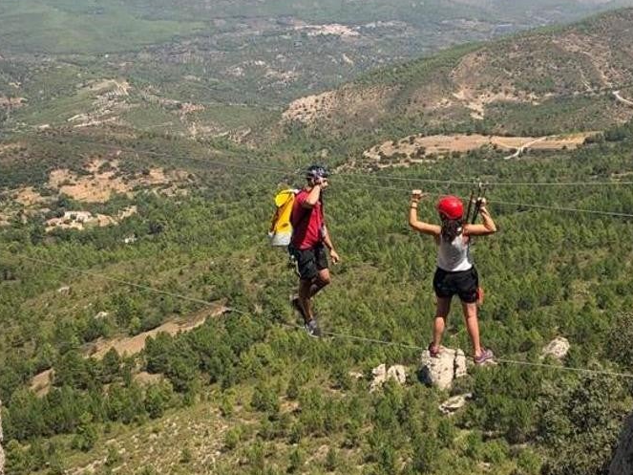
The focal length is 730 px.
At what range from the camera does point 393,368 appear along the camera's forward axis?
45.2 m

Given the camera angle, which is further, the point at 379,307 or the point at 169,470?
the point at 379,307

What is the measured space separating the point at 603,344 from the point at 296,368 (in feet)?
64.4

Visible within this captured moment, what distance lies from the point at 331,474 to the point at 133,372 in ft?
78.7

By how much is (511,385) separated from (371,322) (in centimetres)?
1677

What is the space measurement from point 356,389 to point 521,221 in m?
41.2

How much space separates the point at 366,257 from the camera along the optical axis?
7297 centimetres

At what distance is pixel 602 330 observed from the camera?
44.4 metres

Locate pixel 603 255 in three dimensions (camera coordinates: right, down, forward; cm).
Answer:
(2415, 155, 6199)

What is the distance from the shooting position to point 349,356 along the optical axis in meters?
49.9

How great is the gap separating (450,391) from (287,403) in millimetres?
9707

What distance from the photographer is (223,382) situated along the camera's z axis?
49.3m

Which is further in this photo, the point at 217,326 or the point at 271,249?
the point at 271,249

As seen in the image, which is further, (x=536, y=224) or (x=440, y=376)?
(x=536, y=224)

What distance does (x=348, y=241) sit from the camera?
7940 centimetres

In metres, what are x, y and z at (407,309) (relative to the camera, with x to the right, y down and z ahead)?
(6.94, 5.51, 56.14)

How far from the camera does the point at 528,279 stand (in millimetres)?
58125

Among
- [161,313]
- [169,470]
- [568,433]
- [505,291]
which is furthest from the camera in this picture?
[161,313]

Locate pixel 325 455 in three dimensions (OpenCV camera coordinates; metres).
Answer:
(0.43, 11.10, 37.11)

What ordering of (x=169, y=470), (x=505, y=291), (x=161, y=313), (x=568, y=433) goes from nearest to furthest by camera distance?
(x=568, y=433)
(x=169, y=470)
(x=505, y=291)
(x=161, y=313)

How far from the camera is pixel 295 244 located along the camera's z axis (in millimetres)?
15134

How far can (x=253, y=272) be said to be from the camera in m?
73.1

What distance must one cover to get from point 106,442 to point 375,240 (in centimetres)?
4090
